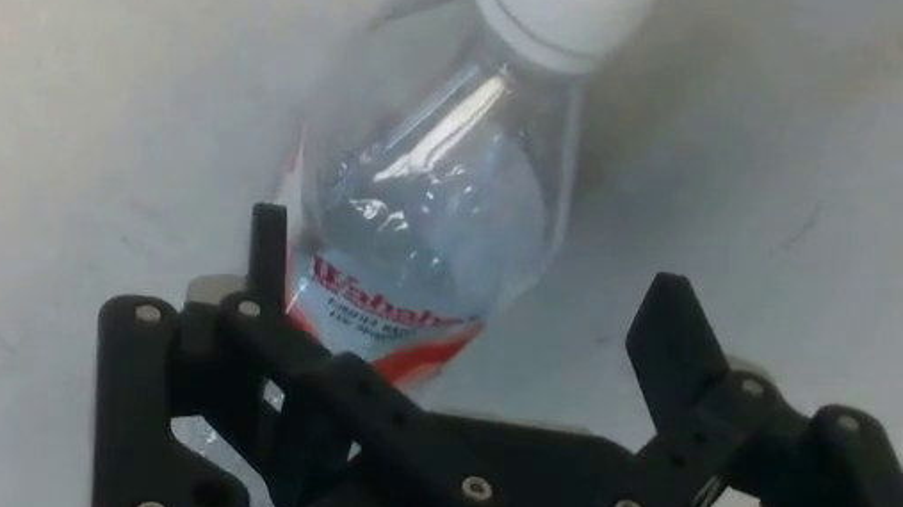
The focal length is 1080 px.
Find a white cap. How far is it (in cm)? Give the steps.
Position in the image: (565, 15)
Endpoints: (485, 16), (645, 16)
Span in the image = 645 - 485 = 160 px
Actual span: about 2.9 cm
Distance from the camera = focal length * actual span / span in the image = 1080 * 2.9 / 160 = 19.6 cm
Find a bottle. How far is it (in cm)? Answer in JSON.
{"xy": [426, 191], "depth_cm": 22.8}
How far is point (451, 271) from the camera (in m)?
0.24
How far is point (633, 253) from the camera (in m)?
0.33
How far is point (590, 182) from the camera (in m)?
0.30
